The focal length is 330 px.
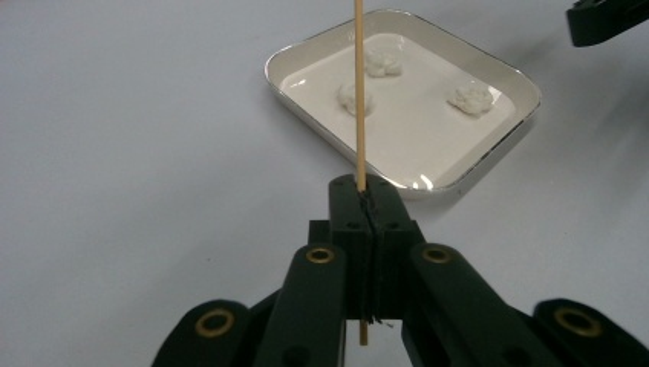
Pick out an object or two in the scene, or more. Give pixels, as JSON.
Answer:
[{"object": "shallow white tray", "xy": [490, 156]}, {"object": "thin wooden skewer", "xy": [360, 92]}]

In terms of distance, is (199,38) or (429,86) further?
(199,38)

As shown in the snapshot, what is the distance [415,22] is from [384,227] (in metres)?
0.252

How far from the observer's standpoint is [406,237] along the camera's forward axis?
7.7 cm

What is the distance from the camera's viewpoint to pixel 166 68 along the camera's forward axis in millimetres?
245

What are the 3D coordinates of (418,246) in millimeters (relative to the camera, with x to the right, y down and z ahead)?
(21, 14, 74)

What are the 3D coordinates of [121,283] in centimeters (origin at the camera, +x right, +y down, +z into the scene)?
(-9.3, 4.6, 15.1)

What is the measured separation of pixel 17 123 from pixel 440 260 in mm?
258

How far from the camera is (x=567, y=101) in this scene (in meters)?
0.251

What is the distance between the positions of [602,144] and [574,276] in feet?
0.372

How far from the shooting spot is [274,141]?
0.208 metres

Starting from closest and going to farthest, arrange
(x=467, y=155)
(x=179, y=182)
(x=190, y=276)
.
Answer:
1. (x=190, y=276)
2. (x=179, y=182)
3. (x=467, y=155)

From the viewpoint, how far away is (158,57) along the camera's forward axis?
0.252m

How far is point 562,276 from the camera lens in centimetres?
16.7

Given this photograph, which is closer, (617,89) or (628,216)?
(628,216)

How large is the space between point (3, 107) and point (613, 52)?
0.476 m

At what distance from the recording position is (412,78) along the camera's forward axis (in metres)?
0.251

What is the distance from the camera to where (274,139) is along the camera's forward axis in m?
0.209
